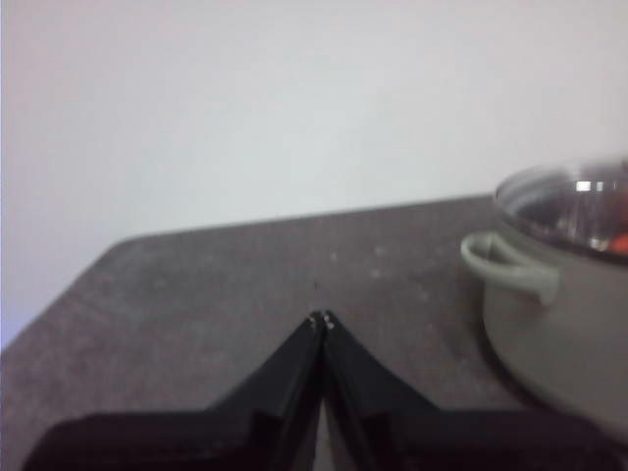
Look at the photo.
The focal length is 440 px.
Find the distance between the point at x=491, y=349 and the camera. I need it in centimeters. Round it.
Around 40 cm.
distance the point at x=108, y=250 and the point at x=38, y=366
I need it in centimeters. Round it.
My estimate is 33 cm.
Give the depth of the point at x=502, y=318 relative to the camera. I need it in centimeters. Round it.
I'd say 33 cm.
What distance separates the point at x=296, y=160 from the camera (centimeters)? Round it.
The point at x=296, y=160 sits about 78 cm away.
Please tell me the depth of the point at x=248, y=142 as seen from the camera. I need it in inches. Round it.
I'd estimate 30 in.
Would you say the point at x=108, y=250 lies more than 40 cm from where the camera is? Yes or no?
yes
